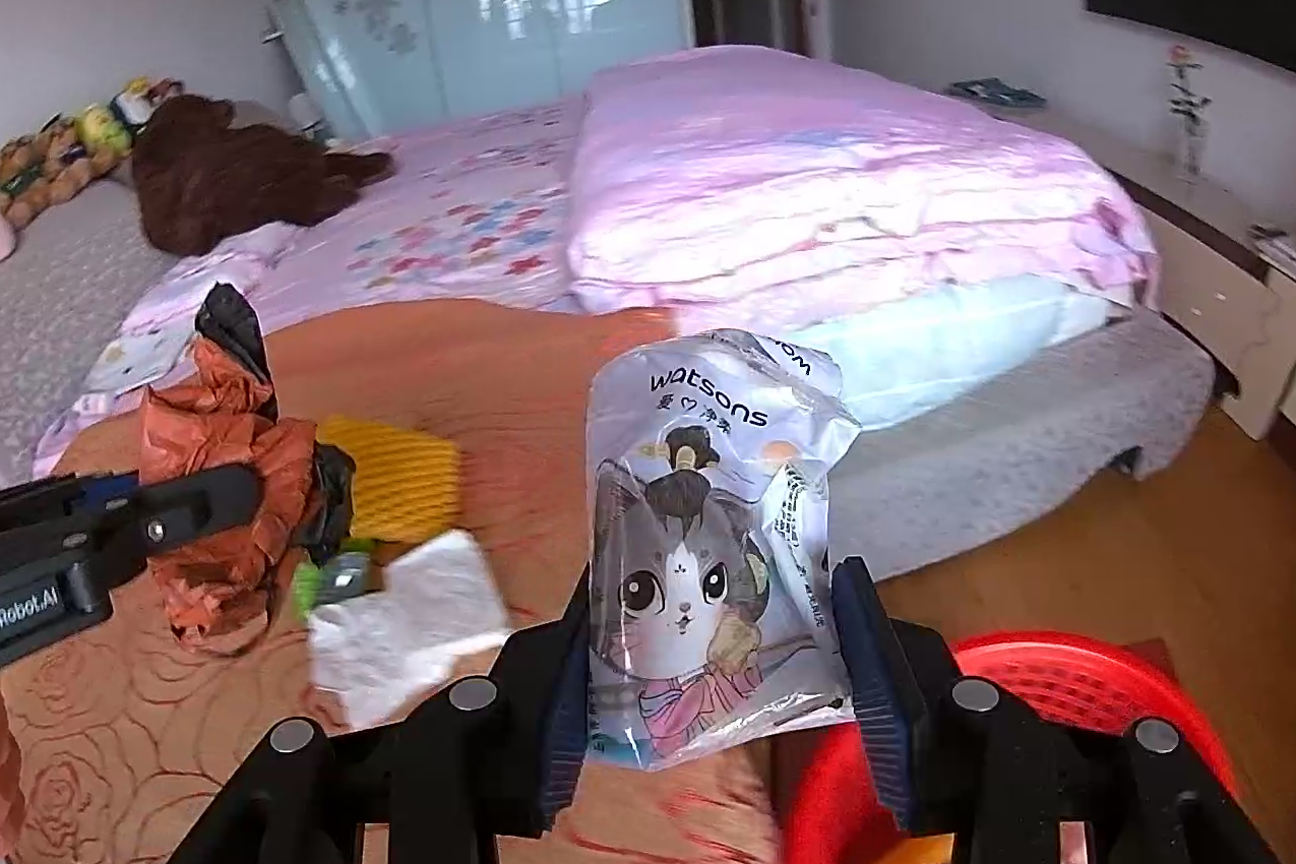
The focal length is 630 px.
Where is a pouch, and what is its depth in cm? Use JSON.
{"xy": [712, 551], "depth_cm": 9.7}
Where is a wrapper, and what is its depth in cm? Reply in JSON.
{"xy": [220, 435], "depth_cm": 13.9}
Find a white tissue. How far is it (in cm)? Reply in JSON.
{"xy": [407, 622], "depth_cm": 22.2}
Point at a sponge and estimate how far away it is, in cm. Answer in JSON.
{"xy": [391, 470], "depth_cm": 26.3}
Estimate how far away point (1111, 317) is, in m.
0.912
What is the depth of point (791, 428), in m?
0.100
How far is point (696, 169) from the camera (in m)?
0.736
